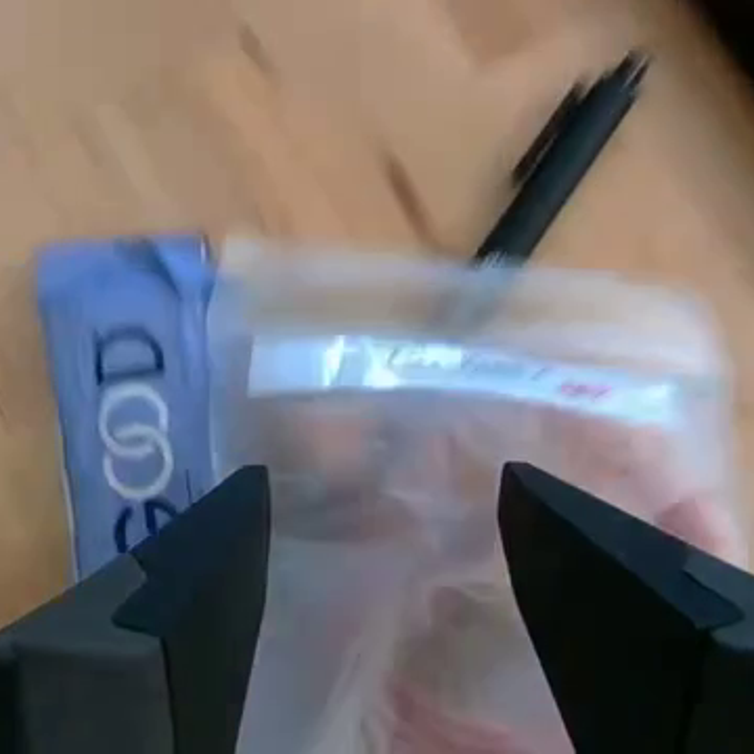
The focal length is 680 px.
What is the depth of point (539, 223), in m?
0.148
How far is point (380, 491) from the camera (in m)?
0.134
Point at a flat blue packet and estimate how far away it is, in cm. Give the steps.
Position in the image: (130, 451)
Edges: (57, 412), (207, 402)
Size in the image = sqrt((207 - 57)^2 + (412 - 402)^2) = 150 px
Actual size: about 2.8 cm
Depth = focal length * actual size / size in the image = 680 * 2.8 / 150 = 12.7 cm
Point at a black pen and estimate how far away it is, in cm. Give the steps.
Position in the image: (558, 147)
Edges: (537, 140), (585, 173)
Size in the image = sqrt((585 - 537)^2 + (173 - 140)^2) = 58 px
Actual size: about 1.3 cm
Depth = focal length * actual size / size in the image = 680 * 1.3 / 58 = 15.2 cm
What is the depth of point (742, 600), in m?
0.062
